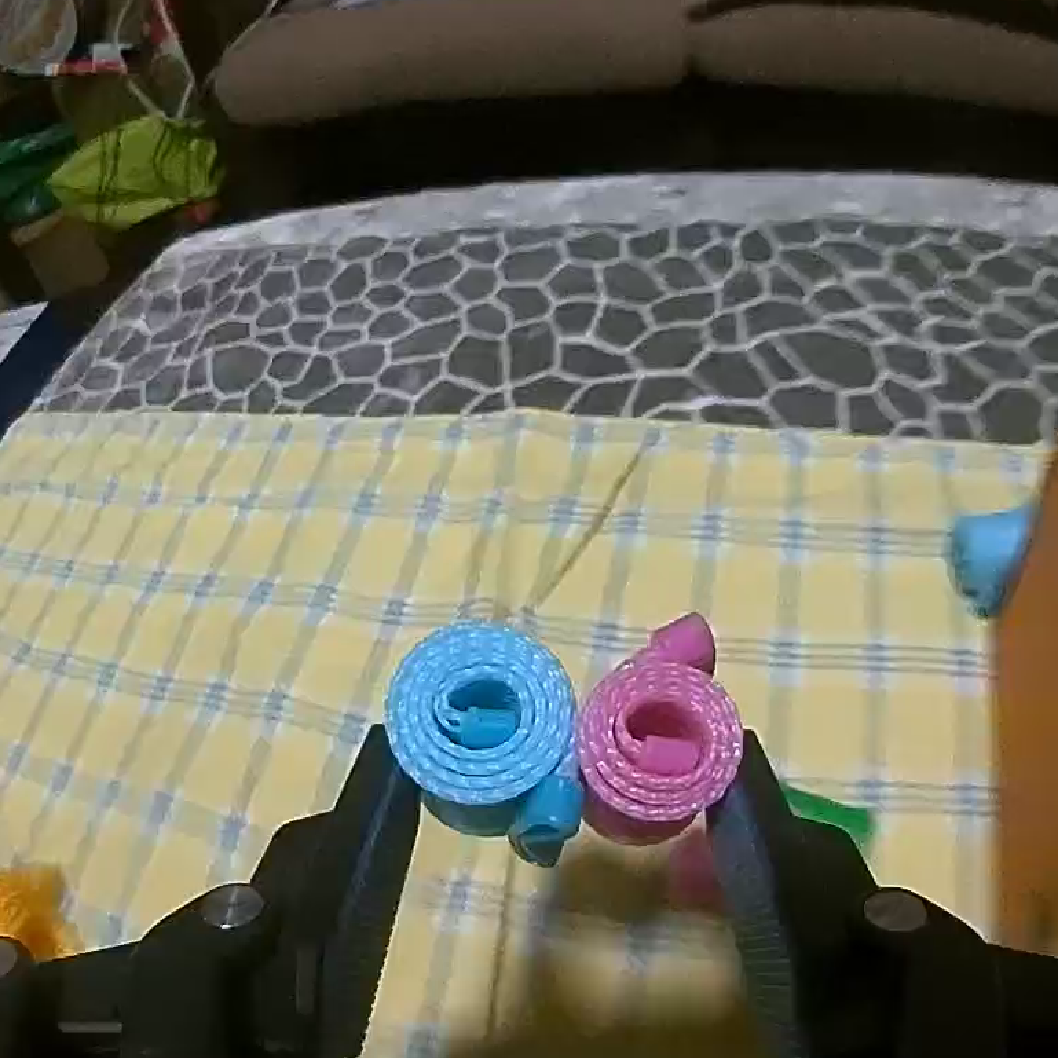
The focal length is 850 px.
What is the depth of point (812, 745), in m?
0.244
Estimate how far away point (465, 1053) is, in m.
0.199
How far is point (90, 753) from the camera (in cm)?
28.1
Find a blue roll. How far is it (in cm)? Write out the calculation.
Pixel: (478, 709)
Edge pixels: (477, 625), (482, 834)
Span in the image = √((482 - 477)² + (834 - 625)²) = 209 px
Actual span ≈ 2.8 cm
Distance from the camera = focal length · actual span / span in the image = 850 · 2.8 / 209 = 11.4 cm
